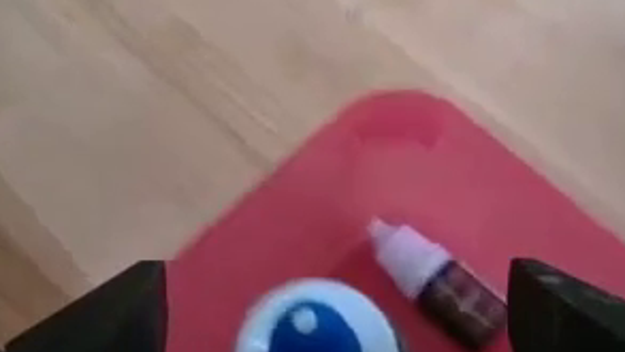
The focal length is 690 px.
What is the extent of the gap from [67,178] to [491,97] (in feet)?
0.49

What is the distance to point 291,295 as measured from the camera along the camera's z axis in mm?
116

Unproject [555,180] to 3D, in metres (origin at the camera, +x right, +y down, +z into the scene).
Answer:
(0.079, 0.001, 0.228)

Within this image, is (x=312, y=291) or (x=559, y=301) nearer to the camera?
(x=559, y=301)

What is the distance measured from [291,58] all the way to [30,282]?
0.12 meters

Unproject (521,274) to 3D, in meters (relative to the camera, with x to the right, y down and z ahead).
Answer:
(0.030, 0.014, 0.103)

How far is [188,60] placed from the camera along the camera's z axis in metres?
0.26

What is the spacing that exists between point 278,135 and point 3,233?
100 mm

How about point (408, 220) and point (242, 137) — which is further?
point (242, 137)

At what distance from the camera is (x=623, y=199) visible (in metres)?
0.22

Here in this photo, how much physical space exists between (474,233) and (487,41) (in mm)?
87

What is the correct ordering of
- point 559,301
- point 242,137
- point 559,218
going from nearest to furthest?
point 559,301 < point 559,218 < point 242,137

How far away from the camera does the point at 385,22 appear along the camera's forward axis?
258 mm

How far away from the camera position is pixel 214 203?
0.758ft

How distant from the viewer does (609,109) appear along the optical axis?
238 mm

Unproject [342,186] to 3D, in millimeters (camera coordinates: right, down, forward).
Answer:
(8, 3, 192)

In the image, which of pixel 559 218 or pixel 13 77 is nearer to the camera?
pixel 559 218

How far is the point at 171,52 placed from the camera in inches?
10.17

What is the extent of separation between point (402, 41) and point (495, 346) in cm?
11.3

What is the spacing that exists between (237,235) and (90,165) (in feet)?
0.31

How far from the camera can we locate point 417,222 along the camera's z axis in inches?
8.24

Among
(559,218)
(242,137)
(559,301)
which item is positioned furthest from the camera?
(242,137)

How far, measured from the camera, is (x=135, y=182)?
0.773ft
